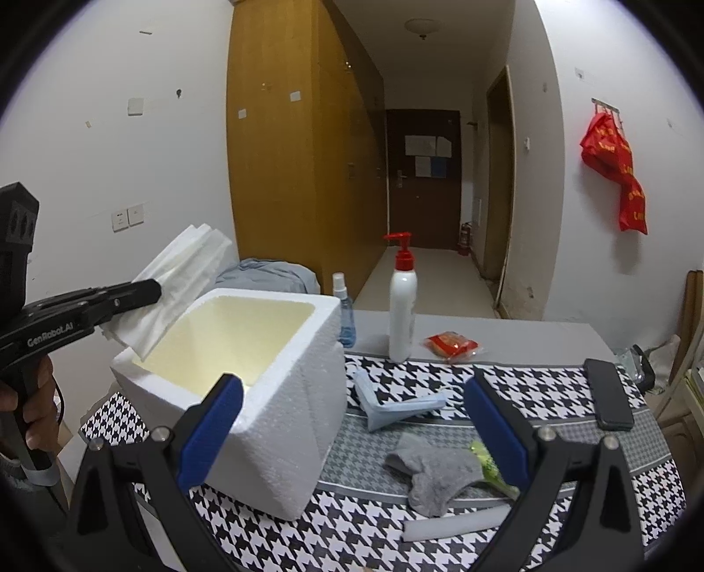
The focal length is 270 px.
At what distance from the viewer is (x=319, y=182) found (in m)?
1.391

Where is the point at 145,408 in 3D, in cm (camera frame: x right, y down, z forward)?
(-17.6, 9.3, 16.4)

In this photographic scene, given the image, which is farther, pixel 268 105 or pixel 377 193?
pixel 377 193

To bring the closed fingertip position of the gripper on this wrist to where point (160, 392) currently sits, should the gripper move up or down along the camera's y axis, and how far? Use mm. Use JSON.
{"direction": "down", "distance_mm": 28}

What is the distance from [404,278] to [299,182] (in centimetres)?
121.3

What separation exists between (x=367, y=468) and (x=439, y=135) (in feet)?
12.932

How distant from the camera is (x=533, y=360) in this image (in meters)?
0.388

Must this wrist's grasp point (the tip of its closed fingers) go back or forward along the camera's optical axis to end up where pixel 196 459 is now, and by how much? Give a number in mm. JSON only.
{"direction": "back", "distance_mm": 66}

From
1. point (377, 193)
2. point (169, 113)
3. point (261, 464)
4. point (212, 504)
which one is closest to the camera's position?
point (261, 464)

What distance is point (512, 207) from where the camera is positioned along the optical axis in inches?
67.53

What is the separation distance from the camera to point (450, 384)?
367 millimetres

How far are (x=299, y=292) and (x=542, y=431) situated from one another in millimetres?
1407

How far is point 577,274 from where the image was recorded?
103.3 centimetres

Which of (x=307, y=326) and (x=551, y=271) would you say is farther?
(x=551, y=271)

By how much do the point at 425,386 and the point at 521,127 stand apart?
191.1 cm

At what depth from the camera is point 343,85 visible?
4.999ft

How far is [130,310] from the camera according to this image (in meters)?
0.146

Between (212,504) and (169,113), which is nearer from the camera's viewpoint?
(212,504)

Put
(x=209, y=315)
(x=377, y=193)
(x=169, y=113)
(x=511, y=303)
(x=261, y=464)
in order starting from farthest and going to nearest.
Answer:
(x=377, y=193) > (x=511, y=303) > (x=169, y=113) > (x=209, y=315) > (x=261, y=464)

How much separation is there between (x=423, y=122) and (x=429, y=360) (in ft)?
12.408

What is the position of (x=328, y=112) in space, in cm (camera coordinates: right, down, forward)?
(-14.7, -114.6, 136.5)

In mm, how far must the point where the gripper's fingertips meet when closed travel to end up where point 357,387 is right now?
225

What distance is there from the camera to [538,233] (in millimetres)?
1264

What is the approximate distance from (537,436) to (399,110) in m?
4.103

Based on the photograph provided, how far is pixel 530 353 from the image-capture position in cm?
40.6

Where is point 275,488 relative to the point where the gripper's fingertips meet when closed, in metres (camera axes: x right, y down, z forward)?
(-0.057, 0.100, 0.024)

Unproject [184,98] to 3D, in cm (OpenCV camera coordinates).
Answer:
(-89.7, -106.9, 91.3)
